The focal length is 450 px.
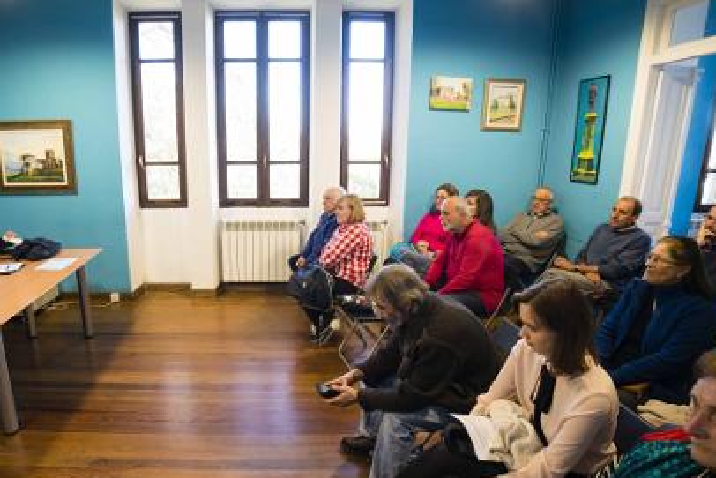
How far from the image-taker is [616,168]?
4.39 m

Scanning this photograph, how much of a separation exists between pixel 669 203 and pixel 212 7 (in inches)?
192

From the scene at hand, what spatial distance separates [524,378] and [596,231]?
106 inches

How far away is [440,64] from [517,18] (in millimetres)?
866

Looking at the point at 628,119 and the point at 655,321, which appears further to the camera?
the point at 628,119

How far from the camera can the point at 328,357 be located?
3.69 metres

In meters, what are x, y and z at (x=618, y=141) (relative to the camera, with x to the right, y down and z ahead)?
(2.23, -0.84, 4.39)

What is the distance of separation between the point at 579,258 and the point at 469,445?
3036 mm

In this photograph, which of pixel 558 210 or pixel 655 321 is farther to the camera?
pixel 558 210

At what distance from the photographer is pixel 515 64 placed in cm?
500

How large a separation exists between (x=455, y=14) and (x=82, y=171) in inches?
163

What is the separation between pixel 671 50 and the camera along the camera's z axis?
390 cm

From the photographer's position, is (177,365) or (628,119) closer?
(177,365)

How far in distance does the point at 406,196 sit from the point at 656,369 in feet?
10.2

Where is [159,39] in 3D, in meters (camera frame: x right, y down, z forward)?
(-2.18, -2.16, 4.75)

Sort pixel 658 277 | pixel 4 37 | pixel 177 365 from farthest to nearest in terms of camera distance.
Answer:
pixel 4 37
pixel 177 365
pixel 658 277

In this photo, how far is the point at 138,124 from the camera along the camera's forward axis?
4.82 m

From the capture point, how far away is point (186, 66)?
4.54m

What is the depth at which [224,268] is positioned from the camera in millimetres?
5099

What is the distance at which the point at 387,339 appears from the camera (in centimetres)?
232

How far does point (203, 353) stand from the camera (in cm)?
358

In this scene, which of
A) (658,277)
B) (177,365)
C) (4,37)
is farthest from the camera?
(4,37)

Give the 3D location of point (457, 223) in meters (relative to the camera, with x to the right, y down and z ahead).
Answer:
(0.69, -0.11, 3.44)
